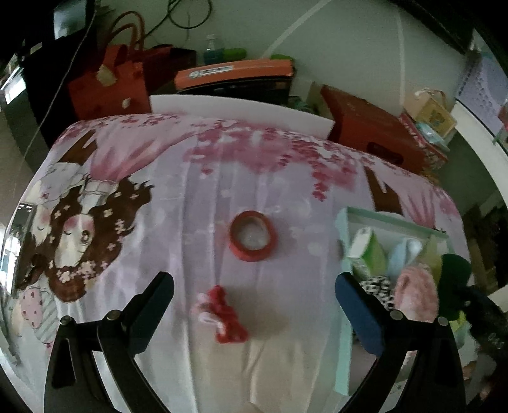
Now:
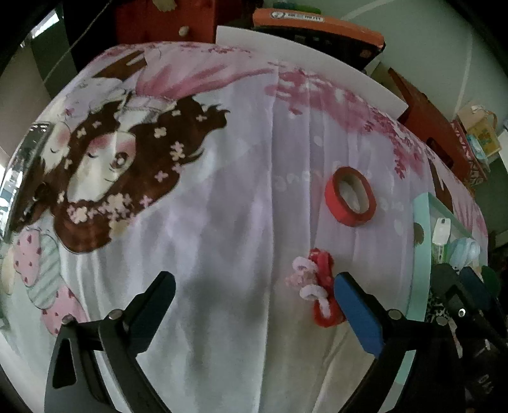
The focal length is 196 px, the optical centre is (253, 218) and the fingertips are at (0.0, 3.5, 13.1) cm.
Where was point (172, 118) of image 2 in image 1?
[115, 199]
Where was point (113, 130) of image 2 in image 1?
[78, 212]
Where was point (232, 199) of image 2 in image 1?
[155, 256]
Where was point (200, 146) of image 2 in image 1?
[133, 220]
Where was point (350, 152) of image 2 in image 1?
[258, 193]
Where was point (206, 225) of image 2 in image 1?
[140, 277]
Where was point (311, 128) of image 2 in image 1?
[220, 183]
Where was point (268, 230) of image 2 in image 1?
[179, 275]
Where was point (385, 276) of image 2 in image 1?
[299, 296]
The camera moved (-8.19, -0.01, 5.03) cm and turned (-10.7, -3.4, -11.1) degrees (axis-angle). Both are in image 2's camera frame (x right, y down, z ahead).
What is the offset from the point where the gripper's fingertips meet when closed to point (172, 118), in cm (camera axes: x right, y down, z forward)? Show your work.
In image 1: (115, 199)
Lens distortion: too large to triangulate
Estimated depth ≈ 16.7 cm
Right of the camera ≈ -8.1 cm
Down from the camera ≈ -10.2 cm
Offset = (right, down, depth) − fingertips = (-8.1, -10.2, 16.7) − (0.0, 3.5, 13.1) = (-8.1, -13.7, 3.6) cm
Between the fingers? no
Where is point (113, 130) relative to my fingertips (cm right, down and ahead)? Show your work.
In image 1: (78, 212)
Lens distortion: too large to triangulate
Estimated depth ≈ 15.0 cm
Right of the camera ≈ -14.6 cm
Down from the camera ≈ -9.3 cm
Offset = (right, down, depth) − fingertips = (-14.6, -9.3, 15.0) − (0.0, 3.5, 13.1) = (-14.6, -12.8, 1.9) cm
Between the fingers? no
